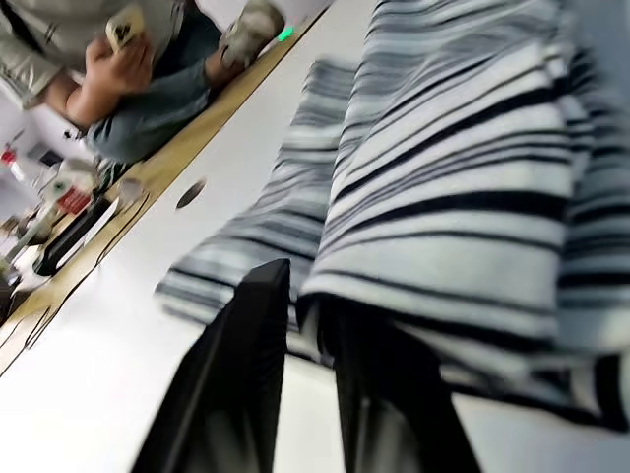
[request] In this image, which is closer: the spot at pixel x=318, y=209 or the spot at pixel x=539, y=428? Answer in a sentence.
[reply] Comparing the spot at pixel x=318, y=209 with the spot at pixel x=539, y=428, the nearer to the camera is the spot at pixel x=539, y=428.
[request] Does the camera see the spot at pixel x=453, y=247 at a greater distance than the spot at pixel x=282, y=192?
[reply] nope
[request] please estimate depth for the spot at pixel x=288, y=140
Roughly is fine. Answer in a sentence.
[reply] From the viewpoint of this photo, the spot at pixel x=288, y=140 is 262 millimeters away.
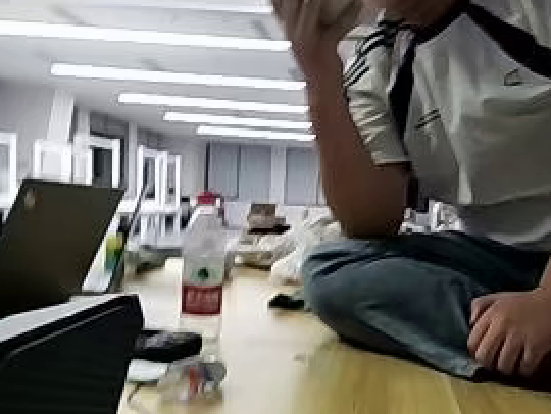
[request] In this image, which is closer: the spot at pixel x=411, y=100 or the spot at pixel x=184, y=374? Answer in a sentence.
[reply] Comparing the spot at pixel x=411, y=100 with the spot at pixel x=184, y=374, the nearer to the camera is the spot at pixel x=184, y=374.
[request] Does the camera see the spot at pixel x=386, y=45 at a greater distance than the spot at pixel x=425, y=386?
[reply] yep
[request] please estimate depth for the spot at pixel x=376, y=229
Roughly is fine. Answer in a sentence.
[reply] From the viewpoint of this photo, the spot at pixel x=376, y=229 is 975 millimeters away.
